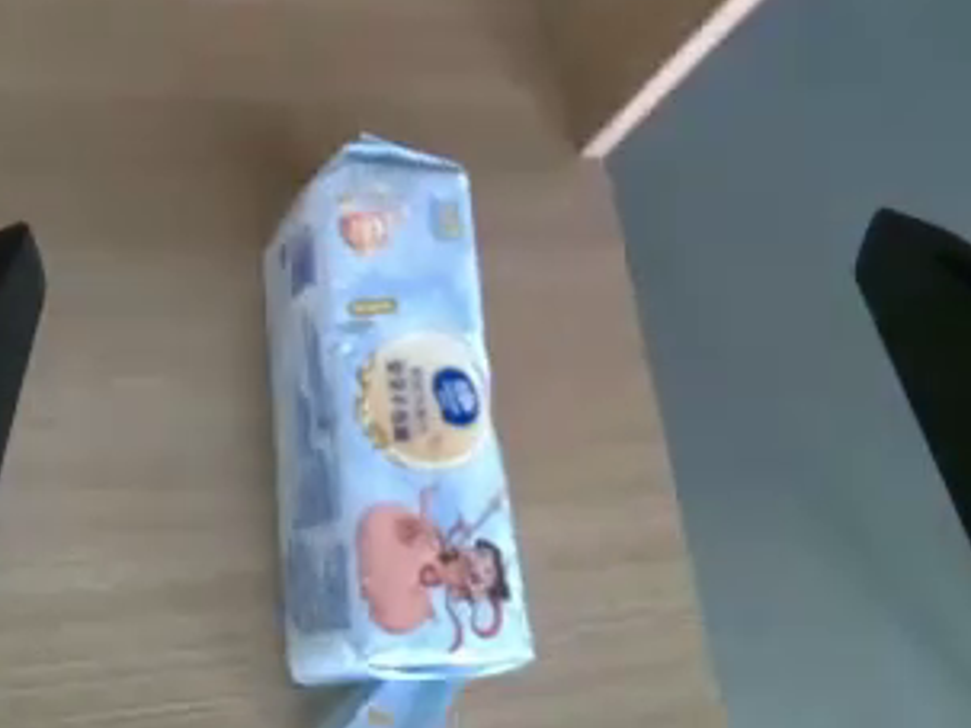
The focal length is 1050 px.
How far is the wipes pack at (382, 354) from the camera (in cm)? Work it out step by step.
Real span: about 22.0 cm
Endpoints: (363, 139), (412, 679)
Span in the image = sqrt((412 - 363)^2 + (679 - 139)^2) = 542 px
Depth = focal length * real span / span in the image = 1050 * 22.0 / 542 = 42.6 cm
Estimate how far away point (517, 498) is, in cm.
53.0
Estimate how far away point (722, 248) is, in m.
1.496
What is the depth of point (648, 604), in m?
0.529
